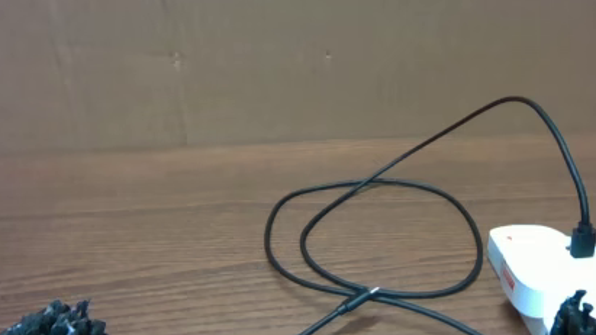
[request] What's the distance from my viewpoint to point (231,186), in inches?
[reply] 21.1 in or so.
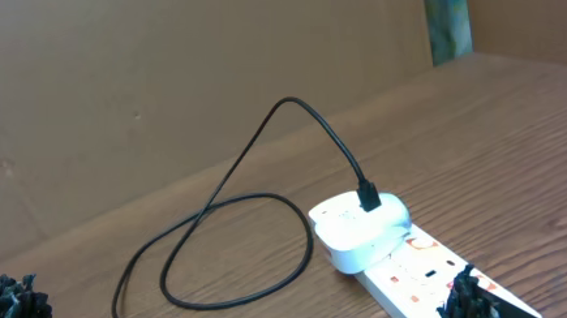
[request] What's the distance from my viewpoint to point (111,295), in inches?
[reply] 17.1 in or so.
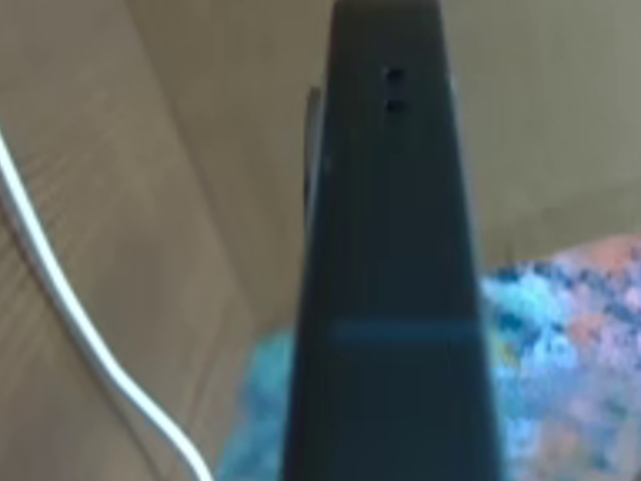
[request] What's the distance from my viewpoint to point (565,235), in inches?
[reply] 37.4 in or so.
